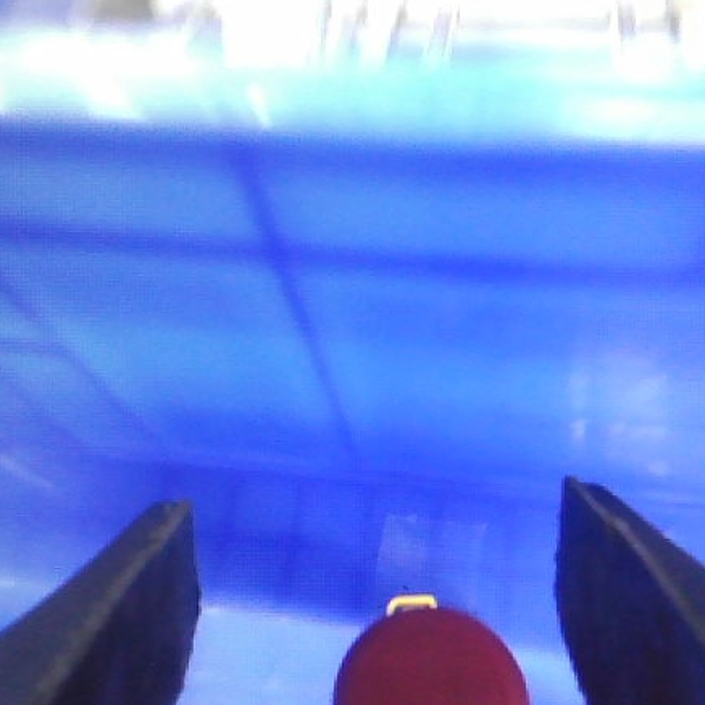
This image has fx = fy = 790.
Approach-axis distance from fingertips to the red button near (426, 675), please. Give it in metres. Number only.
0.035
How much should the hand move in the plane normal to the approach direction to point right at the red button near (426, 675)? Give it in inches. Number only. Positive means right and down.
0.4, 2.2
